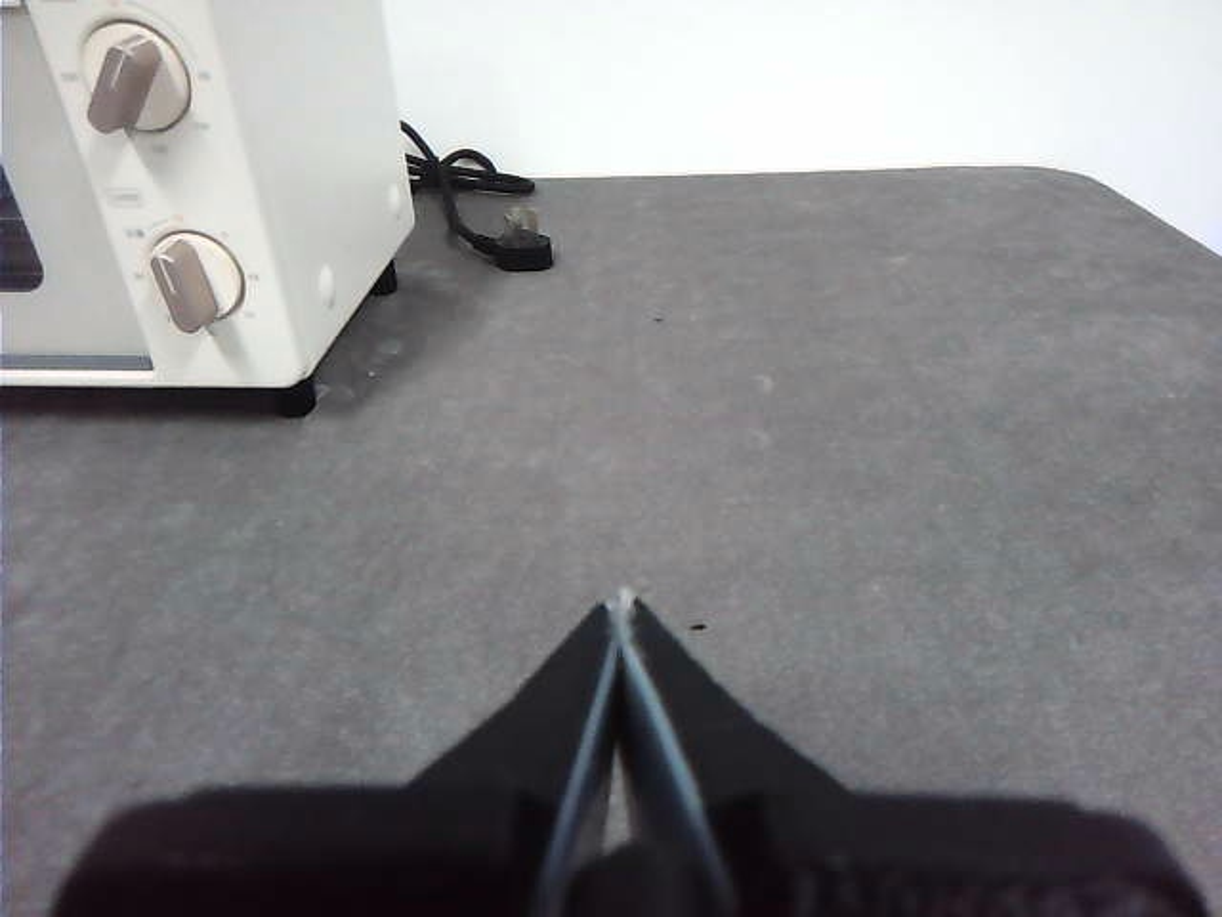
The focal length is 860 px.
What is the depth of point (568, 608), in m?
0.299
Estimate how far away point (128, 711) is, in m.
0.263
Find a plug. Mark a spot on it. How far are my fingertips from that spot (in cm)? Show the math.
Where the fingertips would meet: pixel (625, 622), depth ≈ 13.4 cm
Plug: pixel (524, 249), depth ≈ 55.2 cm
Forward = object depth − fingertip depth = 55.2 − 13.4 = 41.8 cm
Right of the fingertips ≈ -6.6 cm
Down from the fingertips ≈ -15.8 cm
Distance = √(forward² + right² + down²) = √(41.8² + (-6.6)² + (-15.8)²) = 45.2 cm
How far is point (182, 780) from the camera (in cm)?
24.3
